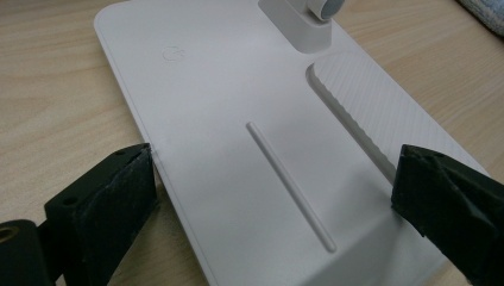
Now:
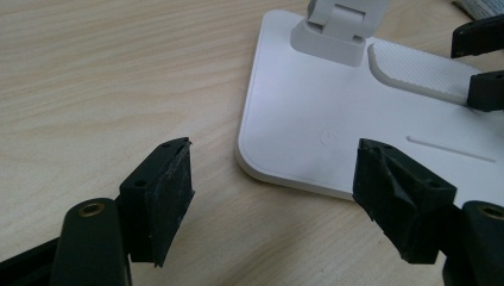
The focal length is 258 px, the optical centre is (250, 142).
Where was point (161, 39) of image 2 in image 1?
[46, 13]
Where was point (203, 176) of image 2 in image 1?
[56, 175]
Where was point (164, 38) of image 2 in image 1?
[51, 12]
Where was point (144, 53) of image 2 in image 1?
[18, 28]
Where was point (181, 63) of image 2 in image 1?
[65, 40]
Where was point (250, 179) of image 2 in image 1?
hidden
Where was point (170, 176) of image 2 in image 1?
on the gripper
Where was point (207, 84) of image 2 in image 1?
[94, 63]
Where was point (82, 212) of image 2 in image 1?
on the gripper
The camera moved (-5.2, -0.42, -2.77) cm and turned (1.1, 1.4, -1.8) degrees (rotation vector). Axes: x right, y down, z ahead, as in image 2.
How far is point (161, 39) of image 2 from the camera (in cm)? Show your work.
In image 1: (46, 13)
Lens distortion: small
With the camera's turn undone = (46, 13) rotated by (-1.1, -1.4, 1.8) degrees = (42, 10)
Shift in x = 42 - 161 = -119 px
Pixels from centre = 42 - 250 = -208 px
Depth = (focal length * move right - pixels from centre * move ahead) / shift = (258 * (-5.2) - (-208) * (-2.77)) / (-119) = (-1341.6 - 576.16) / (-119) = -1917.76 / (-119) = 16.1 cm
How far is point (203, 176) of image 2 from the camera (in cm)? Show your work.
In image 1: (56, 175)
Lens distortion: small
With the camera's turn undone = (56, 175) rotated by (-1.1, -1.4, 1.8) degrees = (44, 174)
Shift in x = 44 - 203 = -159 px
Pixels from centre = 44 - 250 = -206 px
Depth = (focal length * move right - pixels from centre * move ahead) / shift = (258 * (-5.2) - (-206) * (-2.77)) / (-159) = (-1341.6 - 570.62) / (-159) = -1912.22 / (-159) = 12.0 cm
